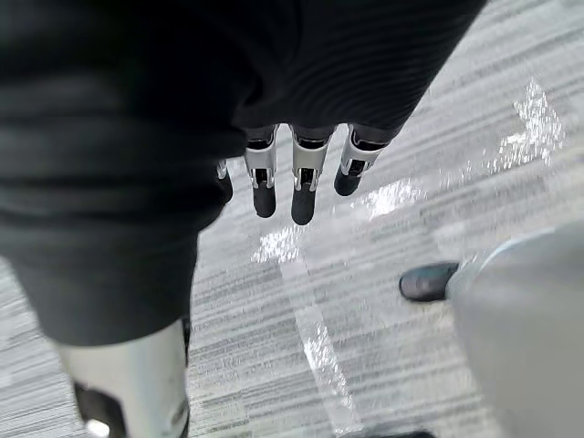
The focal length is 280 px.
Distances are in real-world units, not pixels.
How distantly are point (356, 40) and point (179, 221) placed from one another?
0.049 meters

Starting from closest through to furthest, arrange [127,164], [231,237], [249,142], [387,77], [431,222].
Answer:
[127,164], [387,77], [249,142], [431,222], [231,237]

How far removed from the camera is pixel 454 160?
0.498 metres

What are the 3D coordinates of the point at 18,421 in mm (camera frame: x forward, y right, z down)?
(756, -760, 553)

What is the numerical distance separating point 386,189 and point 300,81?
49.9cm

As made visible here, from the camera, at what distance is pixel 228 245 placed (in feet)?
1.981

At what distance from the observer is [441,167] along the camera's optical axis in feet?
1.648

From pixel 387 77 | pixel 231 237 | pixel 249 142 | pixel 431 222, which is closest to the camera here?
pixel 387 77

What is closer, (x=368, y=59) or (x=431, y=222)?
(x=368, y=59)

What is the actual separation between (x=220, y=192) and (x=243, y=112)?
22mm

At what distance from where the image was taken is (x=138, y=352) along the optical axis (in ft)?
0.169

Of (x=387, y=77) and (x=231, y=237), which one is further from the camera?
(x=231, y=237)

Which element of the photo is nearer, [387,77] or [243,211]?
[387,77]

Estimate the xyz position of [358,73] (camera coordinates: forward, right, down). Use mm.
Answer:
(64, 17, -36)

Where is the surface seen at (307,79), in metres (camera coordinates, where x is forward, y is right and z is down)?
(0.063, 0.005, -0.034)

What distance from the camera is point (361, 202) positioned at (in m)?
0.531

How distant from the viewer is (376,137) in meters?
0.112

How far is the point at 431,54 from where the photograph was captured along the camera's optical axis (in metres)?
0.062

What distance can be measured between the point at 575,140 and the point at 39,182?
0.682 metres

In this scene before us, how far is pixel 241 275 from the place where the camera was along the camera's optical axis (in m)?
0.581

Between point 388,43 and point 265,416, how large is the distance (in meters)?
0.619

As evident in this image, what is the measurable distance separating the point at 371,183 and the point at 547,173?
0.926 ft

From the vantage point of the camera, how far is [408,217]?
0.503 meters
